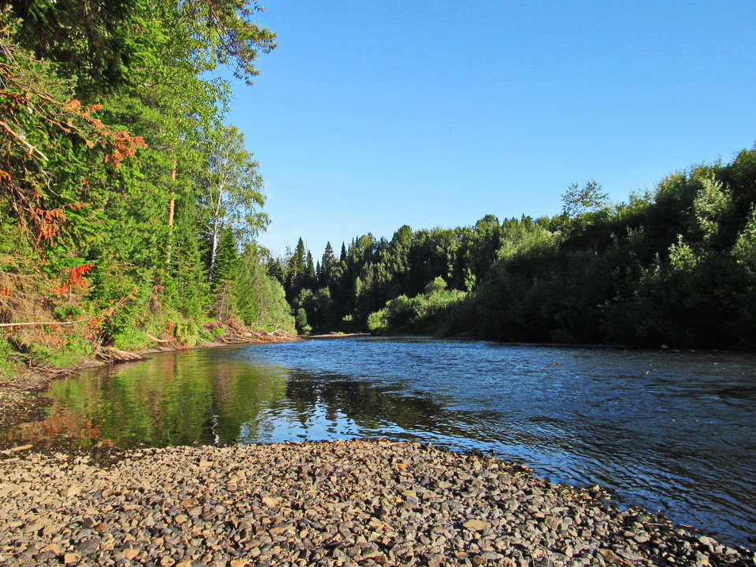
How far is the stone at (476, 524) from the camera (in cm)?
518.4
